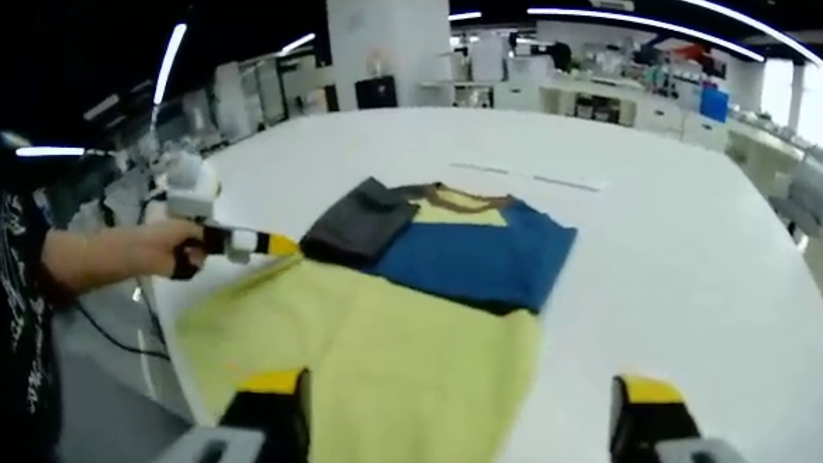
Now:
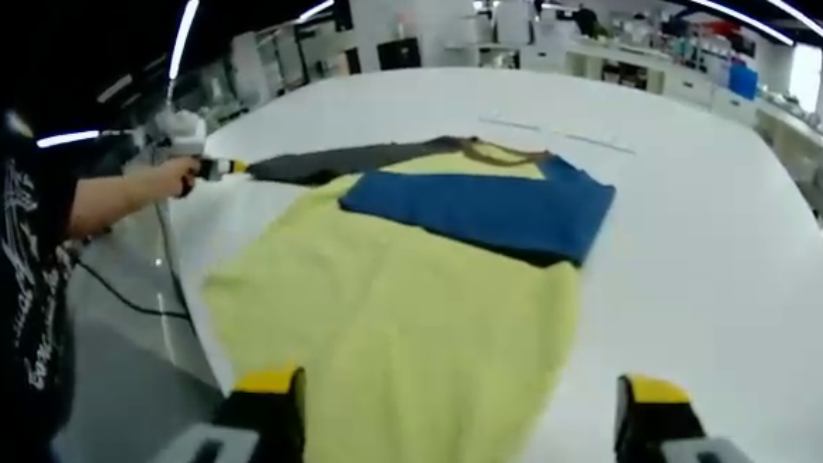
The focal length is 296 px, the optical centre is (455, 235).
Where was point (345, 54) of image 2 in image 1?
[324, 90]
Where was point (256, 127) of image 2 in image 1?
[236, 165]
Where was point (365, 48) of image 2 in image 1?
[343, 85]
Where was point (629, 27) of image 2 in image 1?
[601, 58]
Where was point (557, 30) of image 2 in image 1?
[531, 65]
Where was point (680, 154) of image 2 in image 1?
[647, 188]
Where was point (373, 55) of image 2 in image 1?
[351, 92]
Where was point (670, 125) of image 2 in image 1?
[638, 159]
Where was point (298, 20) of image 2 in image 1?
[280, 53]
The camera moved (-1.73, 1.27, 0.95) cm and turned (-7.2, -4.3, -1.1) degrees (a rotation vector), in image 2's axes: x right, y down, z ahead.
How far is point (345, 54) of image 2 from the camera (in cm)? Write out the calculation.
Match in image 1: (324, 90)
Lens distortion: too large to triangulate
Depth ≈ 313.7 cm
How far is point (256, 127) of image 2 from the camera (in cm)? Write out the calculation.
Match in image 1: (236, 165)
Lens distortion: too large to triangulate
Depth ≈ 88.6 cm
